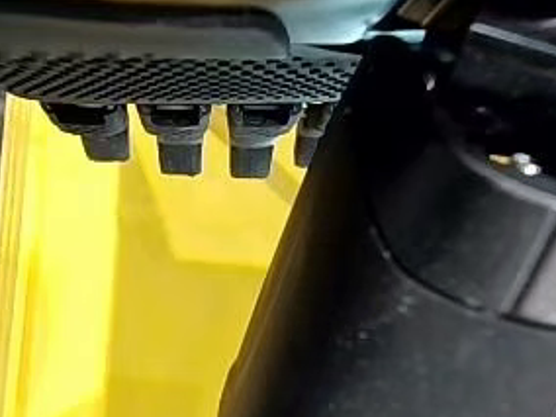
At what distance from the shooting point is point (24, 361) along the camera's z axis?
1.373 feet

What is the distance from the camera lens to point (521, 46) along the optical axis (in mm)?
61

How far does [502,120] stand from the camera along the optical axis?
0.063 metres

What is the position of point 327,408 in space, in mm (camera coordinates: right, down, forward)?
(6, 24, 70)

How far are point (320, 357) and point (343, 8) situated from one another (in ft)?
0.128

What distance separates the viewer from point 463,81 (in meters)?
0.063

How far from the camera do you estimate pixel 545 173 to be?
6.1 cm

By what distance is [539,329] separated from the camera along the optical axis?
0.208 feet

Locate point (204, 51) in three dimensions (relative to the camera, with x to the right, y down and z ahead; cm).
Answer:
(-0.9, -1.9, 6.9)

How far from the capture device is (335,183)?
0.221 ft

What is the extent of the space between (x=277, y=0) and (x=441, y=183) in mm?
24

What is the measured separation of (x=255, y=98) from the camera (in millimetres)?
107

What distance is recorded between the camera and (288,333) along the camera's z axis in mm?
72

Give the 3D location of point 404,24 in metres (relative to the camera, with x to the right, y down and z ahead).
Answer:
(0.014, -0.020, 0.065)

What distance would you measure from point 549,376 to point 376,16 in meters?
0.043

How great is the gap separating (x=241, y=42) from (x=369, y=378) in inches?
1.62

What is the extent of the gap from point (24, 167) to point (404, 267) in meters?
0.413
